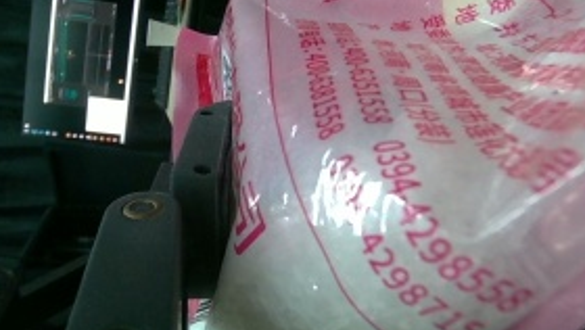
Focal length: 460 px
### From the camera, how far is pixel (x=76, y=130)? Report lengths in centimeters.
About 164.6 cm from the camera.

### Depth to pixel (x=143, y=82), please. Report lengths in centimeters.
About 165.3 cm from the camera.

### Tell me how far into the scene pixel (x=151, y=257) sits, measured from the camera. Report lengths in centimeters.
Around 6.7 cm.

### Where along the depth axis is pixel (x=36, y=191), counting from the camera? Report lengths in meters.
Its depth is about 1.783 m.

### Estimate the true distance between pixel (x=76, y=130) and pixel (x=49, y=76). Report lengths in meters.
Roughly 0.218 m.

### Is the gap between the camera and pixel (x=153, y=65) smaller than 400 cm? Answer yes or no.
yes

